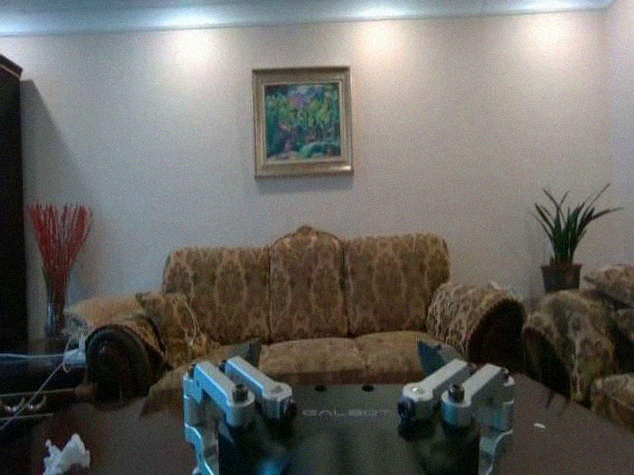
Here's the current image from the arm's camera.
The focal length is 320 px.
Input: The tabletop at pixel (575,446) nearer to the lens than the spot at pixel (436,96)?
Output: yep
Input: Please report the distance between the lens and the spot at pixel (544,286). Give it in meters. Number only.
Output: 2.55
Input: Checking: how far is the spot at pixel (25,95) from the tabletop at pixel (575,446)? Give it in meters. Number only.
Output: 3.56
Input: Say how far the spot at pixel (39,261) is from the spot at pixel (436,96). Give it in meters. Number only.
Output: 3.24
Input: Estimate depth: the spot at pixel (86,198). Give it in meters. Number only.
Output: 2.45
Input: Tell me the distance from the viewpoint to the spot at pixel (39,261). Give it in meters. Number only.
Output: 2.42
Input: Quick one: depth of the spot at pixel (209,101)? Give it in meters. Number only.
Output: 2.52
